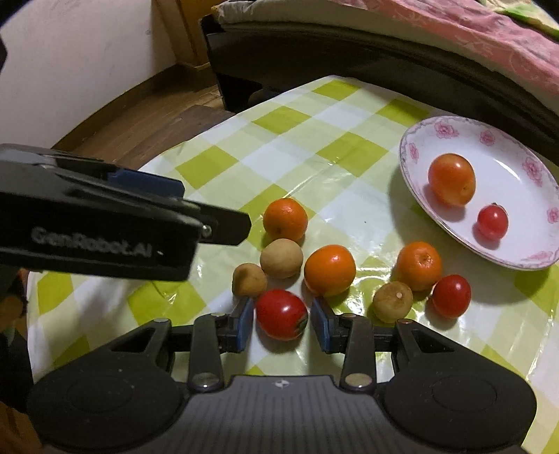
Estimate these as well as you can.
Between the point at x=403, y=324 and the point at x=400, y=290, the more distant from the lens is the point at x=400, y=290.
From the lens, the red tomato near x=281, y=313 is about 12.6 cm away.
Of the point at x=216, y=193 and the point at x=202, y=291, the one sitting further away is the point at x=216, y=193.
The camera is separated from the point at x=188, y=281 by 19.2 cm.
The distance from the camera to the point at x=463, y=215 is 17.5 cm.
